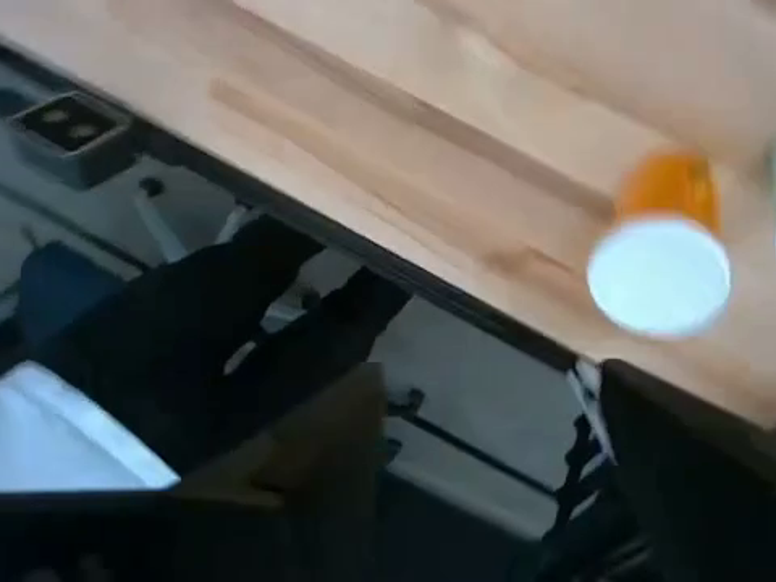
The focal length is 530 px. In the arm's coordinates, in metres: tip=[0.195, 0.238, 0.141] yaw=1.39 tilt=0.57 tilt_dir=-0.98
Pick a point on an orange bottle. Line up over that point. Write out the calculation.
Orange bottle: at (665, 243)
Going straight down, the gripper lands at: (631, 109)
Error right in the image: about 0.026 m
Error up in the image: about -0.014 m
Image right, in the arm's axes = (cos(yaw), sin(yaw)) = (cos(1.39), sin(1.39)) = (0.180, 0.984)
Image up, in the arm's axes = (-sin(yaw), cos(yaw)) = (-0.984, 0.180)
Move = error right * image right + error up * image up = 0.026 * (0.180, 0.984) + (-0.014) * (-0.984, 0.180) = (0.018, 0.023) m
Goal = tip + move = (0.195, 0.238) + (0.018, 0.023) = (0.213, 0.261) m
Length of the move = sqrt(0.018^2 + 0.023^2) = 0.029 m
Lined up to begin with (within 0.02 m)? 0.029 >= 0.02, so no
